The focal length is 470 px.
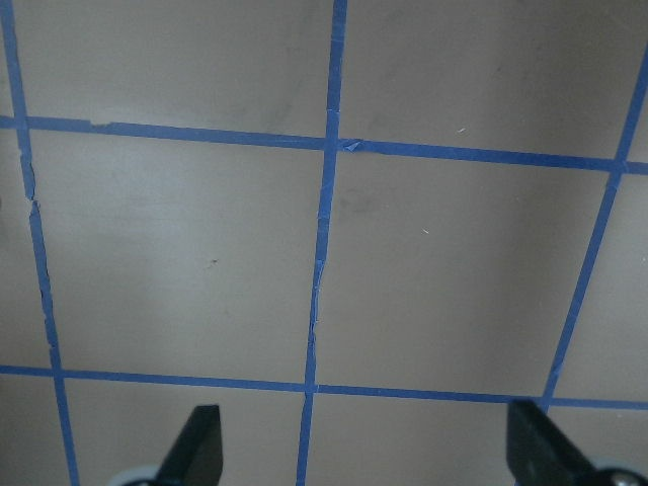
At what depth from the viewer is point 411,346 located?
0.445m

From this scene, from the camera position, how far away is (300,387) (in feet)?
1.510

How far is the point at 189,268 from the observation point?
0.412 meters

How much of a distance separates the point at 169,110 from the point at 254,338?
0.213 m

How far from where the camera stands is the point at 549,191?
39.1 cm

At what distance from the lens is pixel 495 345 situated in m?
0.445

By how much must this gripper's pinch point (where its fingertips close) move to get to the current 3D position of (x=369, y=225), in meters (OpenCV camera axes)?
(0.025, -0.075, 0.240)

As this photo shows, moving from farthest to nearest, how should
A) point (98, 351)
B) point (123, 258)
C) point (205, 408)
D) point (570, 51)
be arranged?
point (98, 351) > point (123, 258) > point (570, 51) > point (205, 408)

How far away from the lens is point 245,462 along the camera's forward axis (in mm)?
494

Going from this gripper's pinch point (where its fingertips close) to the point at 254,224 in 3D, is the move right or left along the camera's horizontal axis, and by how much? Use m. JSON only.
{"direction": "left", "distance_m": 0.072}

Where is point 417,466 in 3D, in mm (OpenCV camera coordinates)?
(98, 235, 499)

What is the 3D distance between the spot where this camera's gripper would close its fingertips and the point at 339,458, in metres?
0.372

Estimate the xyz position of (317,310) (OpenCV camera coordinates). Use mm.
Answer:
(-7, 60, 429)

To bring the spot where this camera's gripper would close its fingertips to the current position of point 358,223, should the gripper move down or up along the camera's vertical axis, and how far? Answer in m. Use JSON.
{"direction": "up", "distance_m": 0.076}

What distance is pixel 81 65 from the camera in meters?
0.351

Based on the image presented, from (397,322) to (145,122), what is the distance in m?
0.275

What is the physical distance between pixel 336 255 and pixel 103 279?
20.7 cm

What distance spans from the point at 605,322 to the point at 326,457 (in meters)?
0.306

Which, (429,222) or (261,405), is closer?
(429,222)

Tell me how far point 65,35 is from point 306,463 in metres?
0.447

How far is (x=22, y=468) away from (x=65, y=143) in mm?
359

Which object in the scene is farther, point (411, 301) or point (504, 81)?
point (411, 301)

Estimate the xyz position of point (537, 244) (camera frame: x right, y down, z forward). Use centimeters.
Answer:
(18.4, 0.0, 40.8)

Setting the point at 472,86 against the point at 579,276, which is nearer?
the point at 472,86

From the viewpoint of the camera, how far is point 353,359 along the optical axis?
1.473 ft

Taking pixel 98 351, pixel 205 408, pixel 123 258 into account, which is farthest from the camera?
pixel 98 351

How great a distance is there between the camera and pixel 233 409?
469mm
